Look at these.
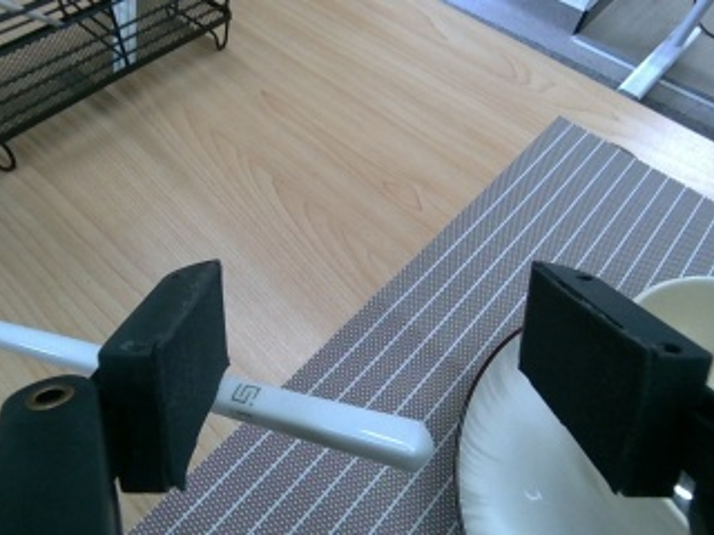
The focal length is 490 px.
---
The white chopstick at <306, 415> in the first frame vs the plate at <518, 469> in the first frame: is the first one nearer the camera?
yes
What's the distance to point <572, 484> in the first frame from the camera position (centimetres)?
~22.6 cm
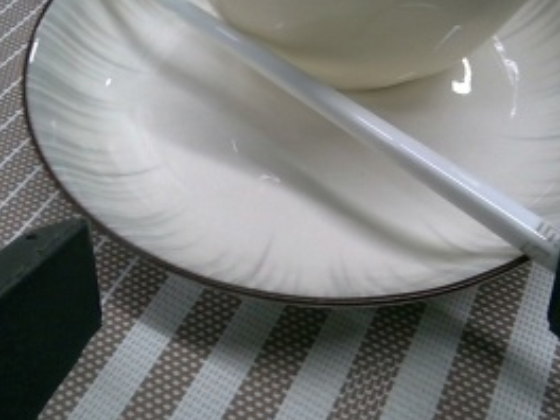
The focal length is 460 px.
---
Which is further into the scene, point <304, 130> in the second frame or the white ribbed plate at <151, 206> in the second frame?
point <304, 130> in the second frame
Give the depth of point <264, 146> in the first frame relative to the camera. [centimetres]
~33.3 cm
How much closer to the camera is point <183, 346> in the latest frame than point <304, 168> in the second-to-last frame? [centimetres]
20.1 cm
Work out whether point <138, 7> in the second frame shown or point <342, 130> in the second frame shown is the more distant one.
point <138, 7> in the second frame shown
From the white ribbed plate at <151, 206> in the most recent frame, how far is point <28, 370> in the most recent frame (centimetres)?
~6.8 cm
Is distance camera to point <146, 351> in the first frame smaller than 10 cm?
yes
